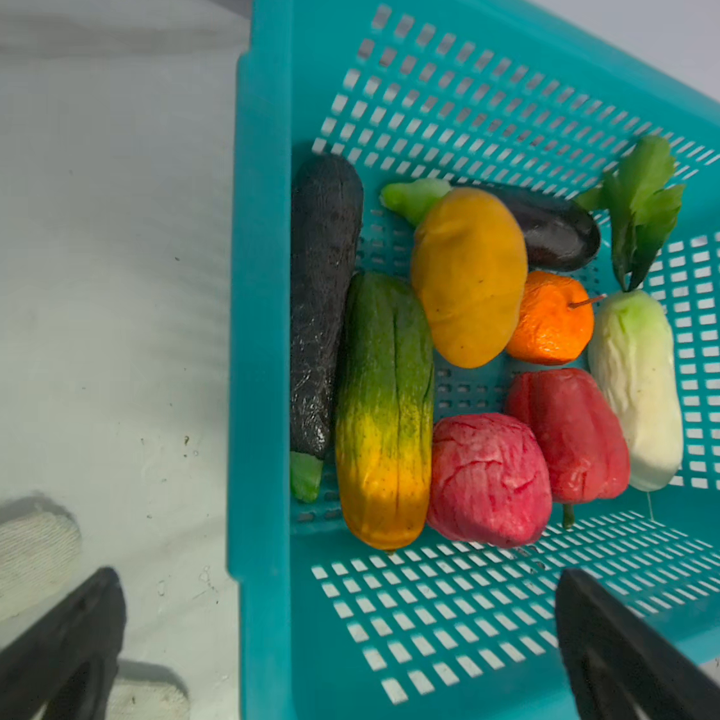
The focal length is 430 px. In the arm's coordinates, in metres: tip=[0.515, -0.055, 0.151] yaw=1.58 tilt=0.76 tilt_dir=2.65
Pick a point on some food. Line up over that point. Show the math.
Food: at (384, 415)
Going straight down, the gripper lands at: (301, 568)
Error right in the image ≈ 0.059 m
Error up in the image ≈ 0.042 m
Image right, in the arm's axes = (cos(yaw), sin(yaw)) = (cos(1.58), sin(1.58)) = (-0.009, 1.000)
Image up, in the arm's axes = (-sin(yaw), cos(yaw)) = (-1.000, -0.009)
Move = error right × image right + error up × image up = 0.059 × (-0.009, 1.000) + 0.042 × (-1.000, -0.009) = (-0.043, 0.059) m
Goal = tip + move = (0.515, -0.055) + (-0.043, 0.059) = (0.472, 0.004) m
Distance to move = √((-0.043)² + 0.059²) = 0.073 m
Already lined up (within 0.02 m)? 0.073 ≥ 0.02, so no
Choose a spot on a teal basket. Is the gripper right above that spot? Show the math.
Teal basket: at (414, 73)
Going straight down, the gripper lands at: (301, 568)
Error right in the image ≈ 0.060 m
Error up in the image ≈ 0.184 m
Image right, in the arm's axes = (cos(yaw), sin(yaw)) = (cos(1.58), sin(1.58)) = (-0.009, 1.000)
Image up, in the arm's axes = (-sin(yaw), cos(yaw)) = (-1.000, -0.009)
Move = error right × image right + error up × image up = 0.060 × (-0.009, 1.000) + 0.184 × (-1.000, -0.009) = (-0.185, 0.058) m
Goal = tip + move = (0.515, -0.055) + (-0.185, 0.058) = (0.330, 0.003) m
Distance to move = √((-0.185)² + 0.058²) = 0.194 m
Lined up (within 0.02 m)? 0.194 ≥ 0.02, so no
